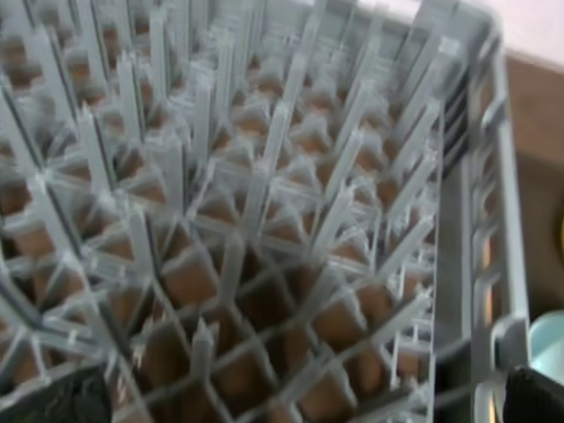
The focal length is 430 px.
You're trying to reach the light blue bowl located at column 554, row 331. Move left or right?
Right, no doubt.

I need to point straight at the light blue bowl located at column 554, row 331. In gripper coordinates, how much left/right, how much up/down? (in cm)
You'd move 17.7 cm to the right and 11.9 cm down.

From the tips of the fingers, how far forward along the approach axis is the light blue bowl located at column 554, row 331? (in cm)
It's 17.4 cm.

